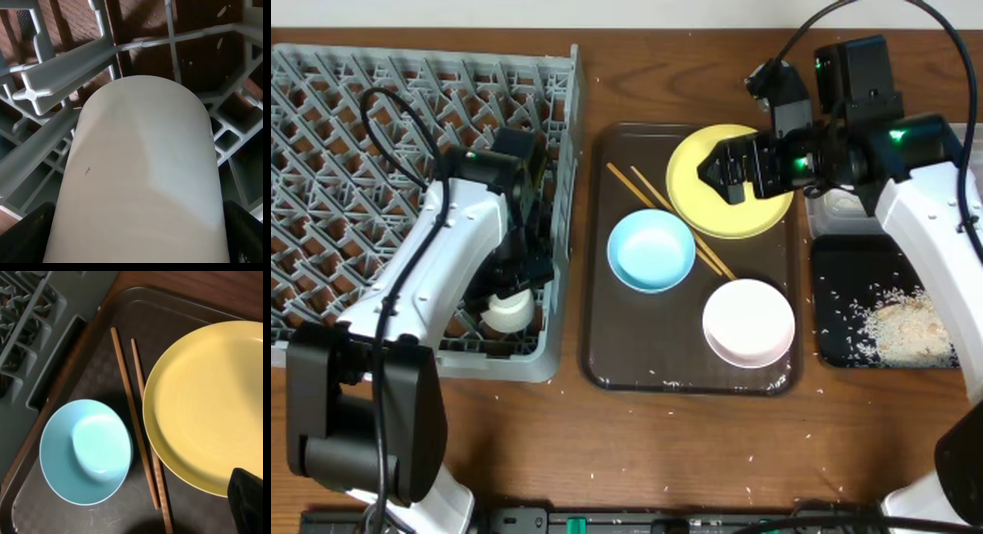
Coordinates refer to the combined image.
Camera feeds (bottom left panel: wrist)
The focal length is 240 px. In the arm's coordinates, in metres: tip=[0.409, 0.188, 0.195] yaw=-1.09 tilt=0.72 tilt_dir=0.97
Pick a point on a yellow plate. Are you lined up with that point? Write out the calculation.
Yellow plate: pixel (245, 402)
Going straight down, the gripper lands at: (176, 462)
Gap right in the image ≈ 0.077 m
Gap up in the image ≈ 0.065 m
Image right, in the arm's axes = (cos(yaw), sin(yaw)) = (cos(-1.09), sin(-1.09)) = (0.462, -0.887)
Image up, in the arm's axes = (-sin(yaw), cos(yaw)) = (0.887, 0.462)
Move = gap right * image right + gap up * image up = 0.077 * (0.462, -0.887) + 0.065 * (0.887, 0.462) = (0.093, -0.038) m
Goal = tip + move = (0.409, 0.188) + (0.093, -0.038) = (0.502, 0.150) m
Distance to move = sqrt(0.093^2 + (-0.038)^2) = 0.100 m
Lined up (within 0.02 m)? 0.100 >= 0.02, so no
